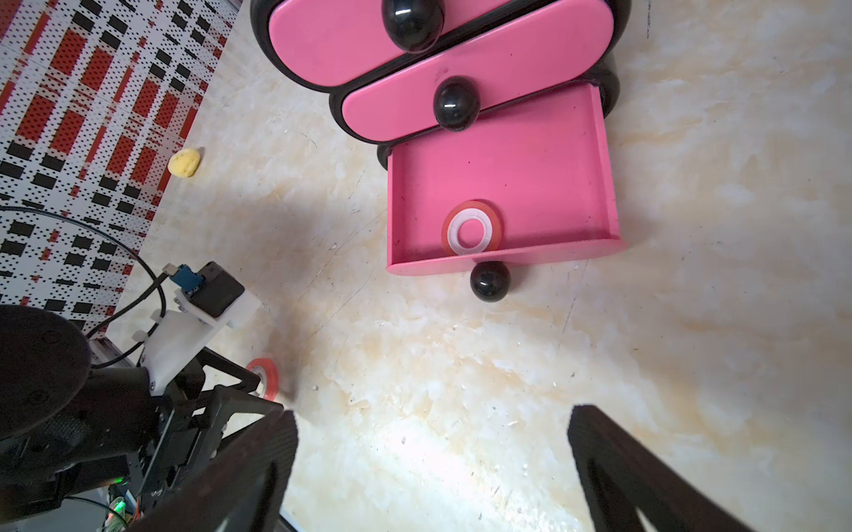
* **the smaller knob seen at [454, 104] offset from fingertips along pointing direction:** 15 centimetres
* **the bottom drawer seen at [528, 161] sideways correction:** right 8 centimetres
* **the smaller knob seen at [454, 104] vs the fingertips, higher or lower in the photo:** higher
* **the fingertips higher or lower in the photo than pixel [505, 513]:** higher
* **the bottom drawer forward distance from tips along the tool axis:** 20 centimetres
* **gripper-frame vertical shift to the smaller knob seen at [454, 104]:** up 9 centimetres
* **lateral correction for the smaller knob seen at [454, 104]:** right
